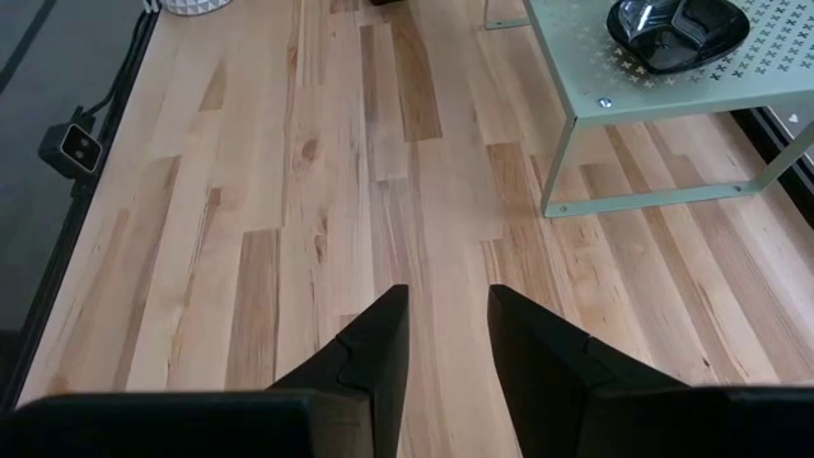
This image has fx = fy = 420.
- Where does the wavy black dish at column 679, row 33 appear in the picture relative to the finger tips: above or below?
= above
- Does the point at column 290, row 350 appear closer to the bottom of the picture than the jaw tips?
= yes
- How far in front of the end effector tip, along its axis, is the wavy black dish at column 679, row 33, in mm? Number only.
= 222
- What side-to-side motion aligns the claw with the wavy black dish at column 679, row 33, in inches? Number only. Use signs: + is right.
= 6.9
